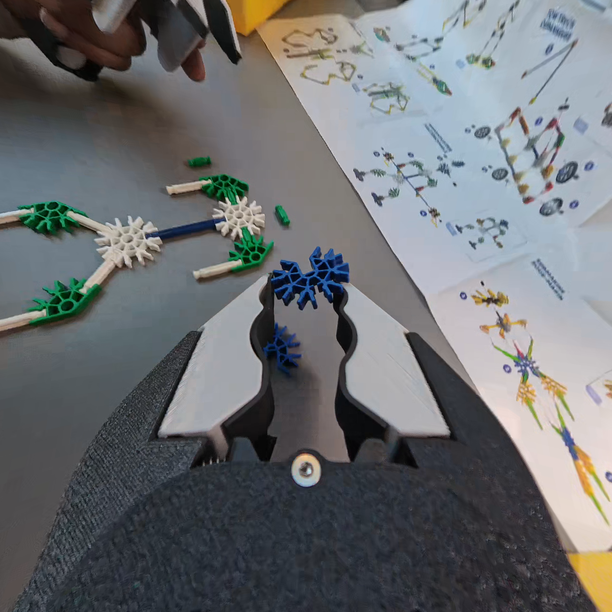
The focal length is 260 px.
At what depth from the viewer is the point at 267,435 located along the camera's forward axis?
149 millimetres

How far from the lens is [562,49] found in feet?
0.743

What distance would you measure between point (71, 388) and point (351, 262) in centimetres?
19.3

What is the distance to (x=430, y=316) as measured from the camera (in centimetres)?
19.7

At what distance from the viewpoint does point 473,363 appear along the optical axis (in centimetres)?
18.9

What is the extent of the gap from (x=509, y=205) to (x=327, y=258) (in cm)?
24.5

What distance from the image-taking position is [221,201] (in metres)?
0.202

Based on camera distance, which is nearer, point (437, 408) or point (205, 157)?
point (437, 408)

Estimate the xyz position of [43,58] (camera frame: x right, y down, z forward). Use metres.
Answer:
(-0.228, -0.214, 0.223)

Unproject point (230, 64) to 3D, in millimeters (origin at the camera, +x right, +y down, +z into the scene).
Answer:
(-78, -249, 264)

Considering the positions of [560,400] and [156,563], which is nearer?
[156,563]

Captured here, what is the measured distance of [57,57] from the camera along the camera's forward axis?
195mm

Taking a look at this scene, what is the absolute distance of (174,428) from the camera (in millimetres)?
63

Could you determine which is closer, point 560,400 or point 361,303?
point 361,303

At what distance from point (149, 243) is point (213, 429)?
0.510ft

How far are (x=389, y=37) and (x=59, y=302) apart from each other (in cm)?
46.4

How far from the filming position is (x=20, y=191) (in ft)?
0.579

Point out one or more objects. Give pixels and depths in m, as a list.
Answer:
- grey table (165,116): 0.224 m
- large white instruction sheet (463,166): 0.268 m
- loose blue connector (282,351): 0.168 m
